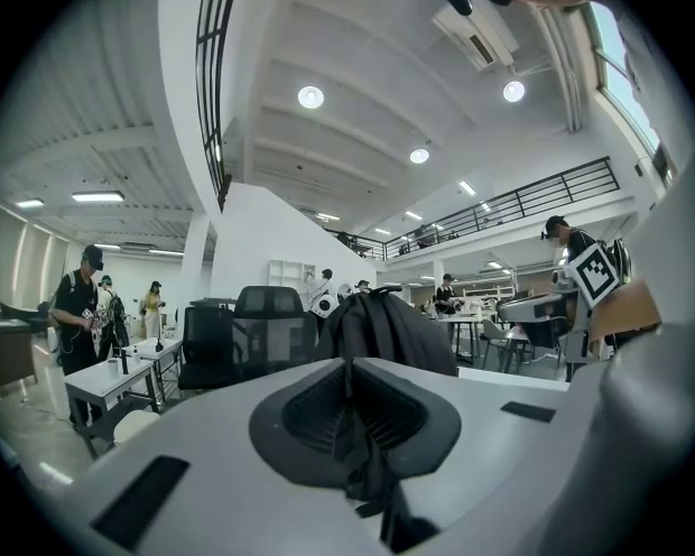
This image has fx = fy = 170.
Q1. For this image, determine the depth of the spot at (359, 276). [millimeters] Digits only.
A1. 3854

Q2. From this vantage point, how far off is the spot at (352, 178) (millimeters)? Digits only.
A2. 4483

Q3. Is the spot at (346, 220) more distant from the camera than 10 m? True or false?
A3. false

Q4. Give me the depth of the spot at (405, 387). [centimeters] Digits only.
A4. 7.2

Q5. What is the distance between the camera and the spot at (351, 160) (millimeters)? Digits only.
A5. 3901

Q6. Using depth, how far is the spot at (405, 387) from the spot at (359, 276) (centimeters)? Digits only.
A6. 379.1

